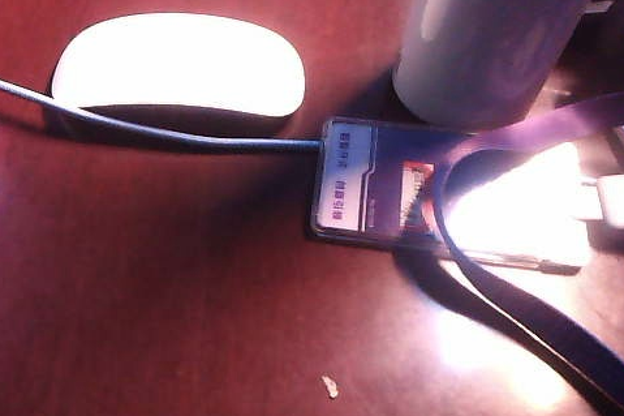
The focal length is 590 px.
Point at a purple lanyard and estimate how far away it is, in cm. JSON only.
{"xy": [590, 359], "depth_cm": 19.9}
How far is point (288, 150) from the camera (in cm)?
25.7
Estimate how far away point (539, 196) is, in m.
0.237
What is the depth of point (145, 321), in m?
0.212
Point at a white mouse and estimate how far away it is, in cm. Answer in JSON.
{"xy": [154, 59], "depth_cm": 26.9}
